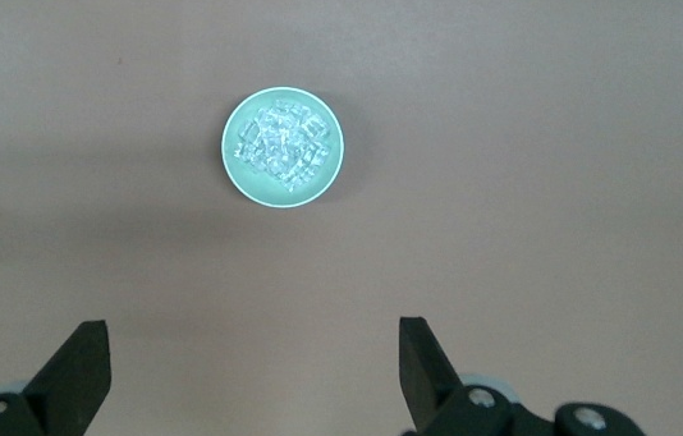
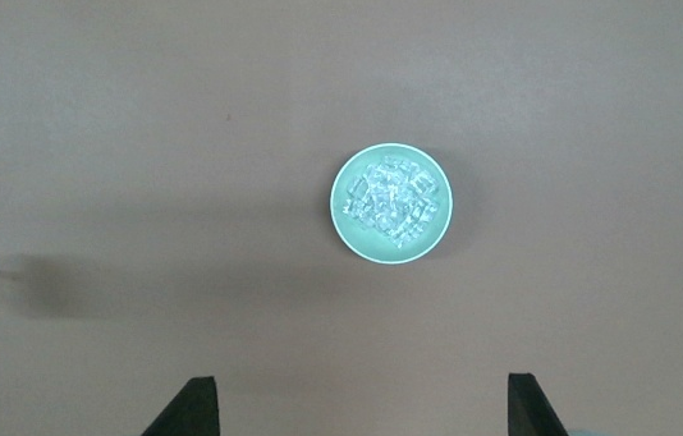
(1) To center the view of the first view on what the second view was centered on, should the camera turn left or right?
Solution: Left
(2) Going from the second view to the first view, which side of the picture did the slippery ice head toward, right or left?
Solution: Left
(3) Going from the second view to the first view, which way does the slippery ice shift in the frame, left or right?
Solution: Left
